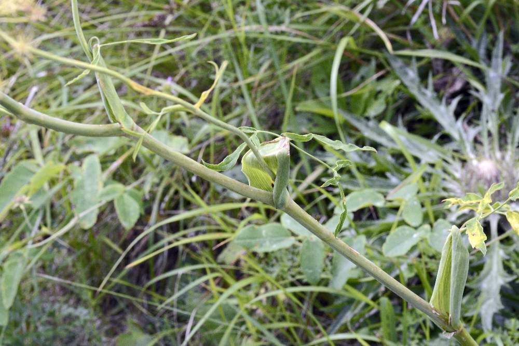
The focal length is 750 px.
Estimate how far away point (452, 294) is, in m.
0.486
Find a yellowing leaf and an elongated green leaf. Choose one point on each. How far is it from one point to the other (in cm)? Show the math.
Yellowing leaf: pixel (216, 78), depth ≈ 44.9 cm
Elongated green leaf: pixel (457, 276), depth ≈ 48.4 cm
Difference in the image plane ≈ 19.6 cm
Depth difference = 48.4 - 44.9 = 3.5 cm
Distance = √(difference in the image plane² + depth difference²) = √(19.6² + 3.5²) = 19.9 cm
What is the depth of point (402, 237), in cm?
72.6
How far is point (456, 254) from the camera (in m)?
0.483
